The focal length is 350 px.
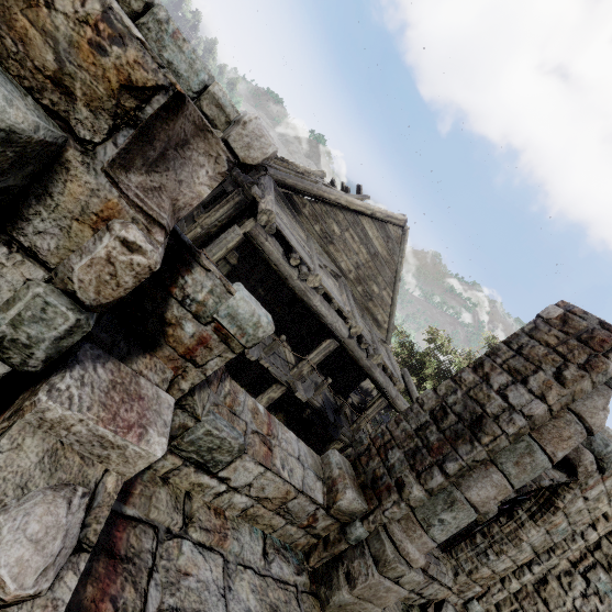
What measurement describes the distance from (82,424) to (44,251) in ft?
3.17

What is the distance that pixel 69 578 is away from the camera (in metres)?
1.75

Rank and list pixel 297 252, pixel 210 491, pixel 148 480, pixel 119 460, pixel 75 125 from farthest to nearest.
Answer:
1. pixel 297 252
2. pixel 210 491
3. pixel 148 480
4. pixel 119 460
5. pixel 75 125

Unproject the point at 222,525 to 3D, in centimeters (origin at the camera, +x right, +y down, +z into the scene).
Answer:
(-97, 259, 405)

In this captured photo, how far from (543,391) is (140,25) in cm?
576

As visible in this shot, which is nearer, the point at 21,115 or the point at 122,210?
the point at 21,115

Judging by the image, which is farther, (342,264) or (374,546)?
(342,264)

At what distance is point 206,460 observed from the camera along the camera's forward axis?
3.75 m

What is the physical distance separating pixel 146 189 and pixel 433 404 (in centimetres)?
511

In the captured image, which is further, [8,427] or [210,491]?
[210,491]

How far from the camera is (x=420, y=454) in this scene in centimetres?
500

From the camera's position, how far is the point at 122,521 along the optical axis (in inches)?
121

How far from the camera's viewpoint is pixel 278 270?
928 centimetres

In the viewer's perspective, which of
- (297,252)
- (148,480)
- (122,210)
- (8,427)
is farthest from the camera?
(297,252)

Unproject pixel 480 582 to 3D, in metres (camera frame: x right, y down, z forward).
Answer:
(3.85, 6.10, 7.25)

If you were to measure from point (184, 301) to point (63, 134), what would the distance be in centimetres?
144

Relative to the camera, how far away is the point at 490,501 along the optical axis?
4.57 metres

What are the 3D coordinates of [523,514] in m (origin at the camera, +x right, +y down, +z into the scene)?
(4.49, 4.31, 6.83)

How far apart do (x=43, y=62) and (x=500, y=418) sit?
549 cm

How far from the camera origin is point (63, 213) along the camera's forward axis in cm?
159

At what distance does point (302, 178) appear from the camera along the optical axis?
11.0m

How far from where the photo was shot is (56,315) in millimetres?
1715

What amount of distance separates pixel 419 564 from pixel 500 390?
2.67 metres
